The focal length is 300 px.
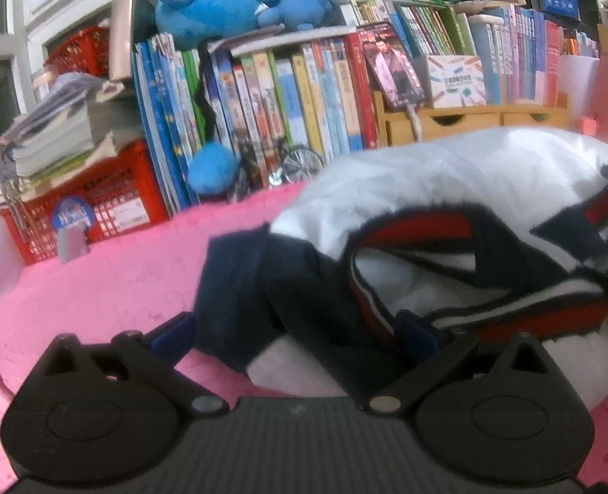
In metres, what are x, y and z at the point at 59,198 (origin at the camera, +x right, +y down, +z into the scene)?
(-0.412, -0.080, 0.385)

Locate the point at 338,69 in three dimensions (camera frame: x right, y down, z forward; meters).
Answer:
(0.055, -0.278, 0.416)

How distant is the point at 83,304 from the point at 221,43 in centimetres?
39.4

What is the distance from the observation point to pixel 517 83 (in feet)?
1.392

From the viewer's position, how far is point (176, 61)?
1.153ft

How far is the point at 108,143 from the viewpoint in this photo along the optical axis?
0.994 ft

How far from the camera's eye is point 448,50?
1.422ft

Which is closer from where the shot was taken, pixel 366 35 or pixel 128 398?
pixel 128 398

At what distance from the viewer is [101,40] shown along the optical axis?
310 mm

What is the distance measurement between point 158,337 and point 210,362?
10.4 cm

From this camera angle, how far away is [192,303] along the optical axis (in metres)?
0.252

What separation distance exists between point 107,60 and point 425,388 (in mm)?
534

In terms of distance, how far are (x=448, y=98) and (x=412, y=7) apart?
192 mm

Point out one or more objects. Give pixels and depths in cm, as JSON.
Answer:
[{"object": "red crate", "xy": [95, 199], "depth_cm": 40.1}, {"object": "pink mat", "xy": [108, 280], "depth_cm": 31.3}]

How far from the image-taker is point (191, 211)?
1.434ft

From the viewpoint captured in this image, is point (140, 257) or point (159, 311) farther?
point (140, 257)

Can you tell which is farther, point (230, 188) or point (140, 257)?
point (230, 188)

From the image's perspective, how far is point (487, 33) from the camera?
0.379m
